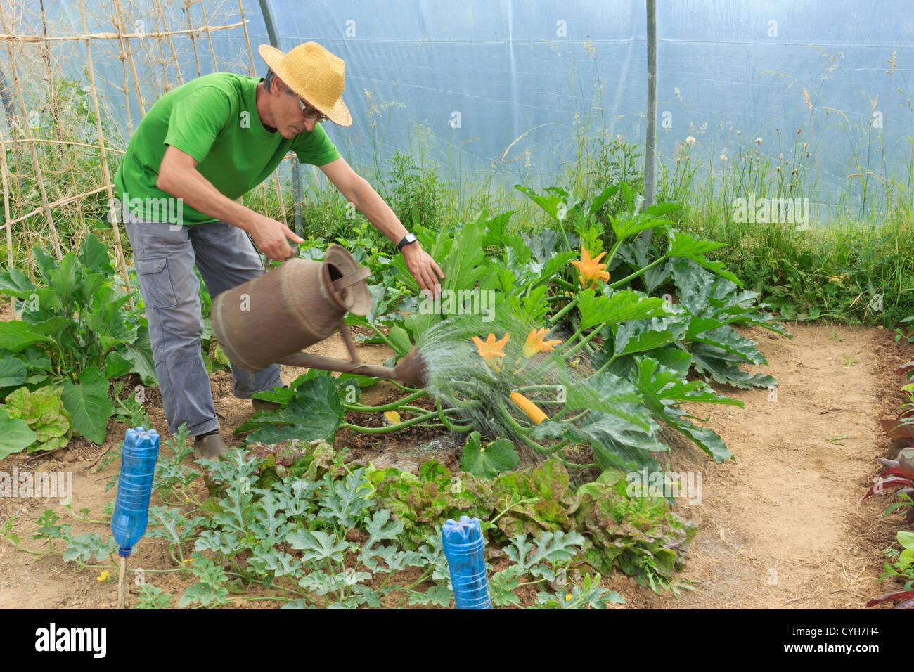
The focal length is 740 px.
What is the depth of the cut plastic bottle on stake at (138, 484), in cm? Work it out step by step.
Edges: (142, 428), (121, 556)
Real size: about 32.4 cm
Size in pixels = sqrt((142 - 121)^2 + (556 - 428)^2) = 130 px
Depth = focal length * real size / size in pixels = 740 * 32.4 / 130 = 184.4 cm
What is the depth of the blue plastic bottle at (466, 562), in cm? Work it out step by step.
Edges: (462, 515), (473, 609)
Real size: about 20.0 cm
Size in pixels = sqrt((473 - 462)^2 + (609 - 515)^2) = 95 px
Depth = focal length * real size / size in pixels = 740 * 20.0 / 95 = 155.8 cm
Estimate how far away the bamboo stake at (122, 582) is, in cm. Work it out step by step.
Edges: (122, 555), (121, 609)
Real size: about 14.1 cm
Size in pixels = sqrt((122 - 121)^2 + (609 - 555)^2) = 54 px
Depth = focal length * real size / size in pixels = 740 * 14.1 / 54 = 193.2 cm
